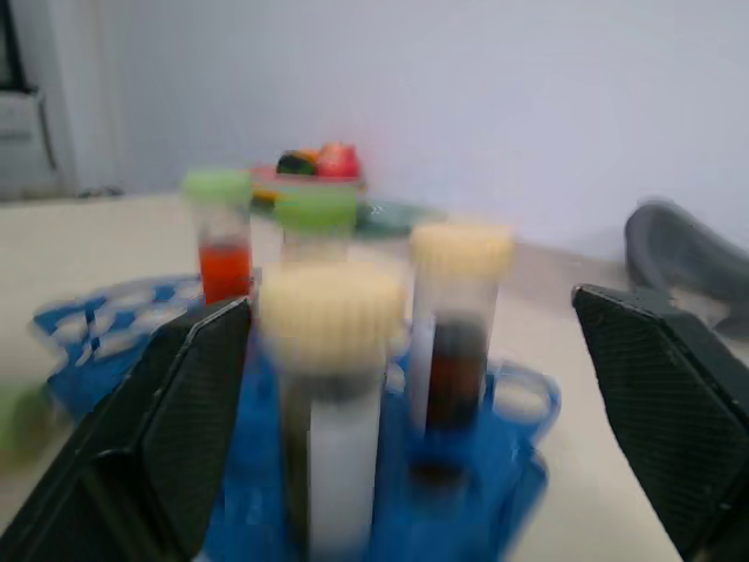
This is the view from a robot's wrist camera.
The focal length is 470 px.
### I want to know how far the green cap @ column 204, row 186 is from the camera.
0.234 metres

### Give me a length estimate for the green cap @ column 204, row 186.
0.034 metres

